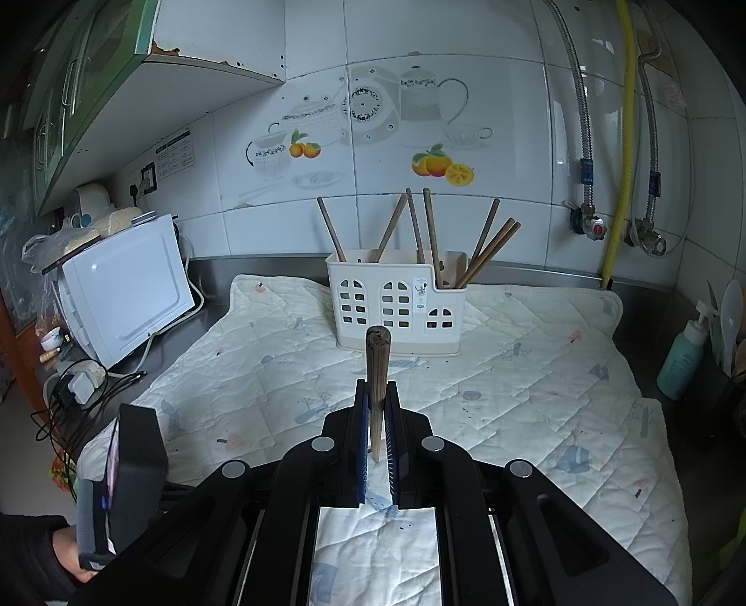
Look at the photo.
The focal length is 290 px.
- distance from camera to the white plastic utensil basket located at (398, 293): 38.0 cm
